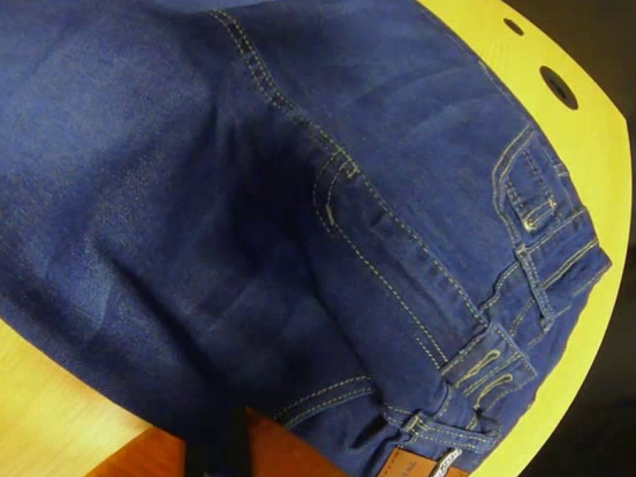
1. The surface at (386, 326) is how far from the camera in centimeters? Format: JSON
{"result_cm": 15.0}
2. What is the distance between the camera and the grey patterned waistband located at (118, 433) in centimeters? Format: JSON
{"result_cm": null}
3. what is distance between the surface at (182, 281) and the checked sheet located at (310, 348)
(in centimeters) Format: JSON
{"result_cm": null}
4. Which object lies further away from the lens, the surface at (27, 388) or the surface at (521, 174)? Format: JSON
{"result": "surface at (521, 174)"}
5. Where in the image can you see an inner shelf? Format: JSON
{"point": null}
